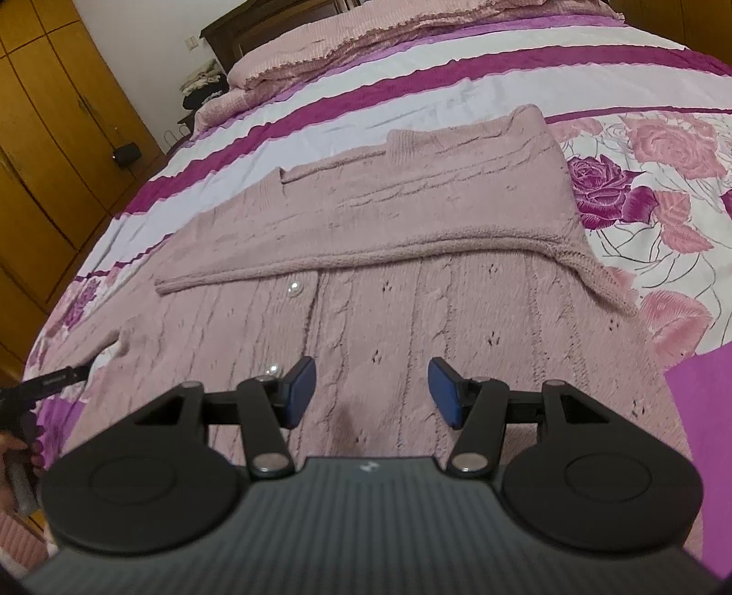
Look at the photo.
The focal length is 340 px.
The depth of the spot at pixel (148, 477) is 44 mm.
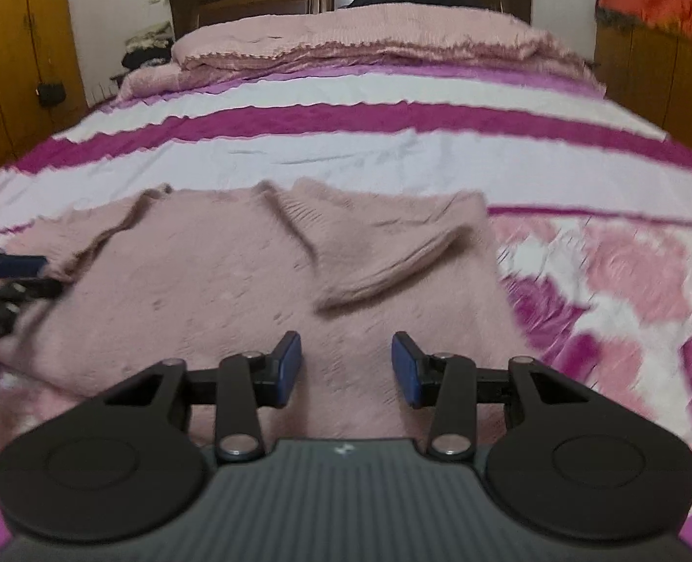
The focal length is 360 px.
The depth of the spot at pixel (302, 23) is 1151 mm.
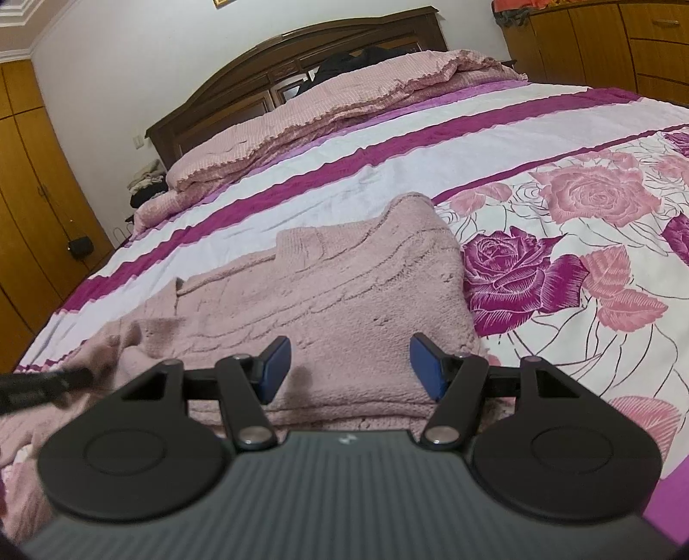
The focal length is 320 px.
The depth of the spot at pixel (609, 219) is 169 mm.
